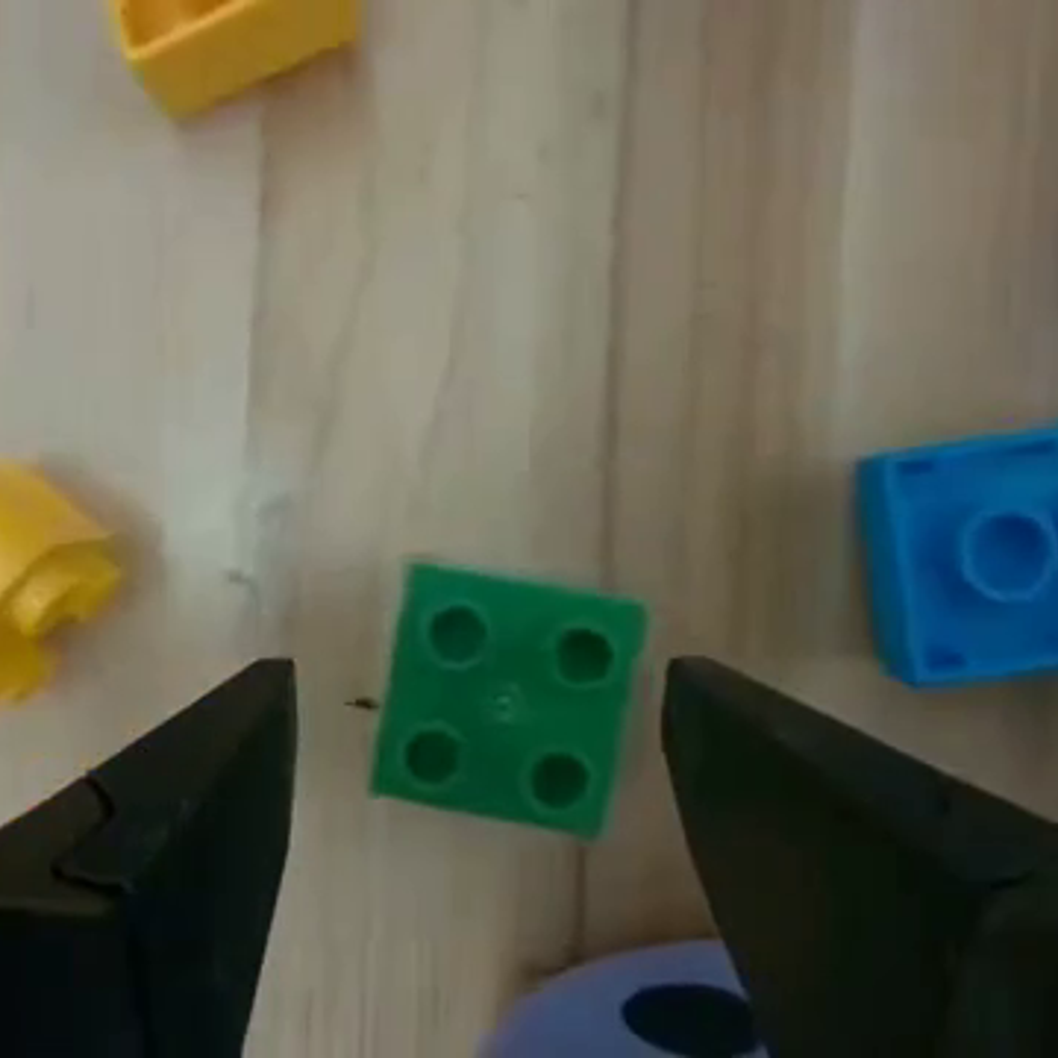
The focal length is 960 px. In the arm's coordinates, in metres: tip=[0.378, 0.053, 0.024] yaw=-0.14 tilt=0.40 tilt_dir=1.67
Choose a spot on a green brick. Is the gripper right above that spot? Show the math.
Green brick: pixel (509, 697)
Where the gripper would land: (498, 687)
Error right in the image ≈ 0.001 m
Error up in the image ≈ -0.002 m
Image right, in the arm's axes = (cos(yaw), sin(yaw)) = (cos(-0.14), sin(-0.14)) = (0.990, -0.140)
Image up, in the arm's axes = (-sin(yaw), cos(yaw)) = (0.140, 0.990)
Move = error right * image right + error up * image up = 0.001 * (0.990, -0.140) + (-0.002) * (0.140, 0.990) = (0.001, -0.002) m
New position = tip + move = (0.378, 0.053) + (0.001, -0.002) = (0.379, 0.051) m
Length of the move = sqrt(0.001^2 + (-0.002)^2) = 0.002 m
Lined up (within 0.02 m)? 0.002 < 0.02, so yes
